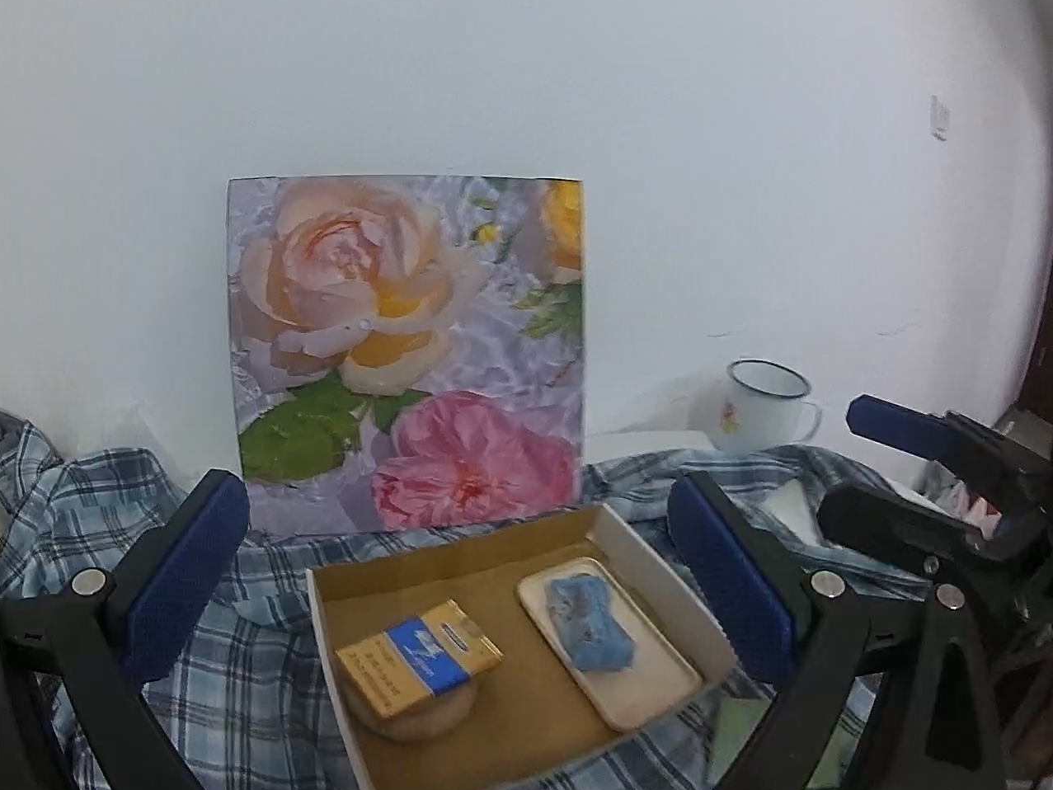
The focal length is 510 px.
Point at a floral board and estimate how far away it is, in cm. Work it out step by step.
Position in the image: (406, 319)
Endpoints: (232, 356), (583, 351)
Size in pixels = √((583 − 232)² + (356 − 351)²) = 351 px
Real size ≈ 29.5 cm
Distance from the camera = focal length × real size / size in pixels = 510 × 29.5 / 351 = 42.9 cm
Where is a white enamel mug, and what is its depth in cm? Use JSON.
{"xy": [763, 402], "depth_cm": 48.0}
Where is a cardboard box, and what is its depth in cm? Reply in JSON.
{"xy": [530, 725], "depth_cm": 23.7}
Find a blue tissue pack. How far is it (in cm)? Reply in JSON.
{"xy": [594, 639], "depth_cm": 26.7}
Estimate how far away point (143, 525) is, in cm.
32.4
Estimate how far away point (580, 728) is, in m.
0.23
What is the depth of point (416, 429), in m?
0.41
